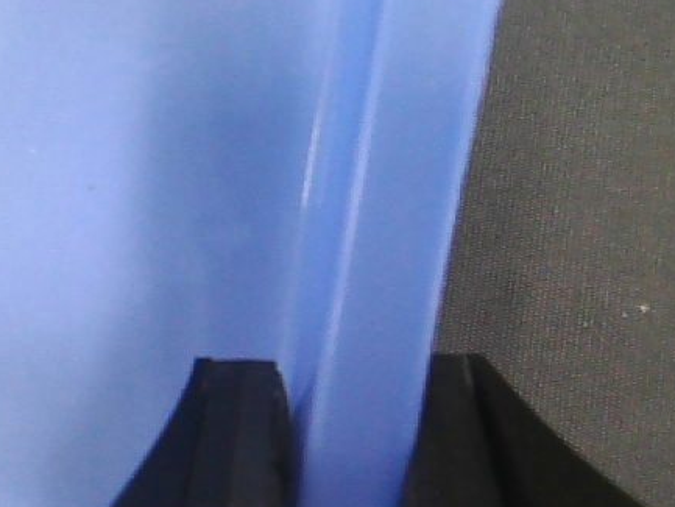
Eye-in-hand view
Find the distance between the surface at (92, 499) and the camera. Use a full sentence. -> The picture puts the surface at (92, 499) at a depth of 0.158 m.
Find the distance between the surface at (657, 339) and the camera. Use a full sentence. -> The picture puts the surface at (657, 339) at a depth of 0.297 m.
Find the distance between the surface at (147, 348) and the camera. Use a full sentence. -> The picture puts the surface at (147, 348) at a depth of 0.156 m.
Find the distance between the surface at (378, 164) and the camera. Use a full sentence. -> The picture puts the surface at (378, 164) at a depth of 0.102 m.
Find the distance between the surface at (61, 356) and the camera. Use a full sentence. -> The picture puts the surface at (61, 356) at a depth of 0.155 m.
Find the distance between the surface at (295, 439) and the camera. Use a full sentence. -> The picture puts the surface at (295, 439) at a depth of 0.104 m.
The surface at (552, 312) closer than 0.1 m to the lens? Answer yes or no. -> No.
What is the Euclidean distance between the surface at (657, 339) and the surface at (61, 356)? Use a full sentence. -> Between the surface at (657, 339) and the surface at (61, 356), the distance is 0.226 m.
